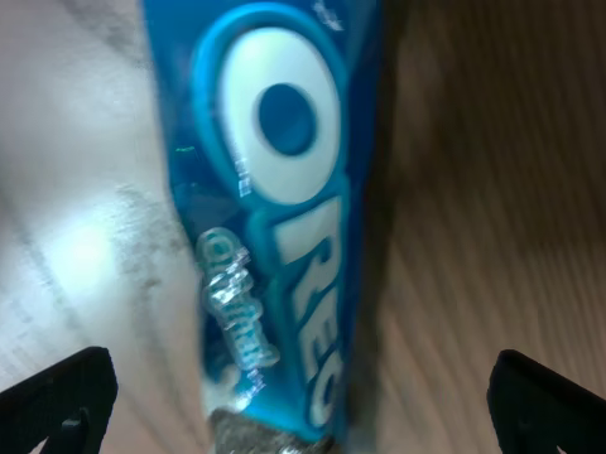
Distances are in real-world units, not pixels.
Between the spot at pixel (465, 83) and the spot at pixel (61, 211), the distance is 0.116 meters.
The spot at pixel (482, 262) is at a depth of 0.126 meters.
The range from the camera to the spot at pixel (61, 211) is 0.116 meters.
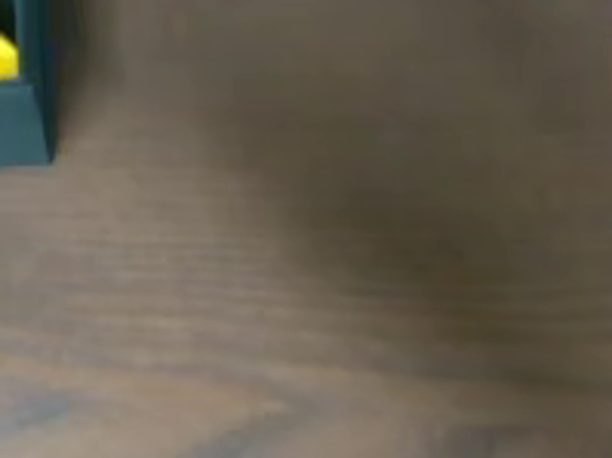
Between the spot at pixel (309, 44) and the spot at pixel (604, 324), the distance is 0.151 meters.
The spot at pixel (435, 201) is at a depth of 0.403 meters.
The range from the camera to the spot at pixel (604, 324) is 0.400 meters.
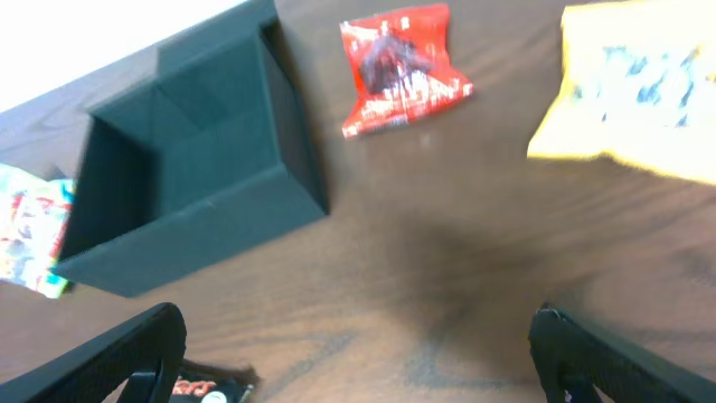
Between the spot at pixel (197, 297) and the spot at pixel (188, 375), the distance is 0.062 meters.
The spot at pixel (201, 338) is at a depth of 0.288 meters.
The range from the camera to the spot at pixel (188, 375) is 0.271 meters.
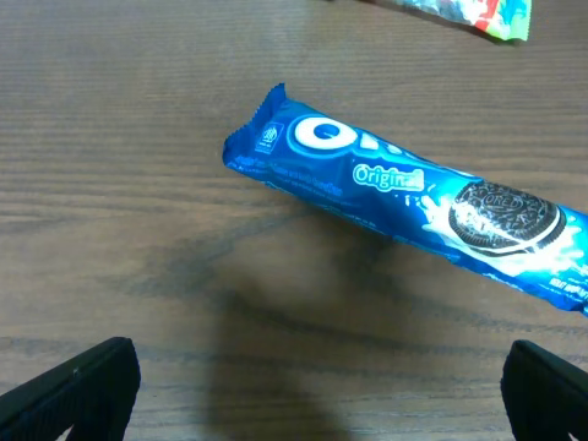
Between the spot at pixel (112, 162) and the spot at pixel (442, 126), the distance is 0.194 meters.
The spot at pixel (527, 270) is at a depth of 0.162 meters.
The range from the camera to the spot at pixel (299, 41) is 0.261 meters.
